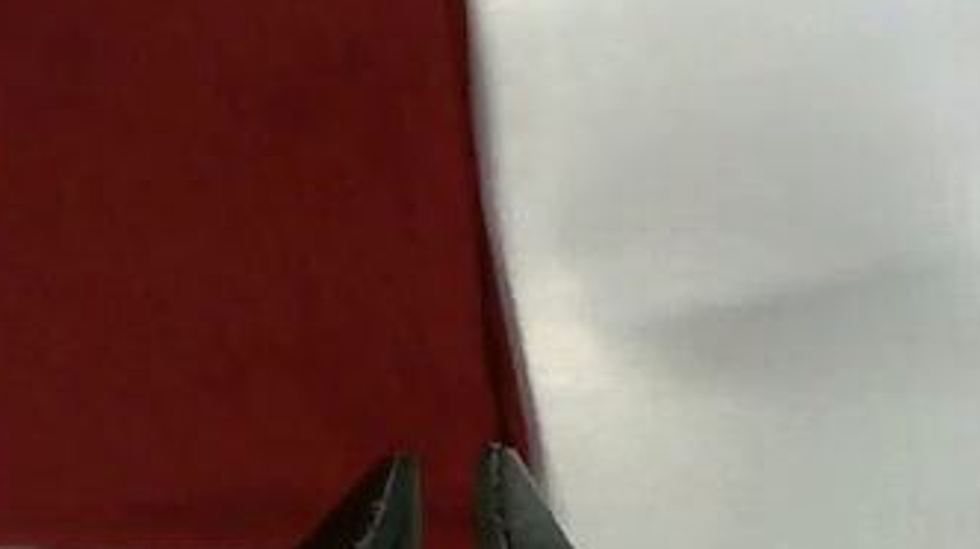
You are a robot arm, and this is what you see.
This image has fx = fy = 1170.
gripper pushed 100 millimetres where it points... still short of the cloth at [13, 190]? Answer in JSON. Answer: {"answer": false}
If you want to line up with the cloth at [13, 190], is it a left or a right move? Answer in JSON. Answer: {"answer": "left"}
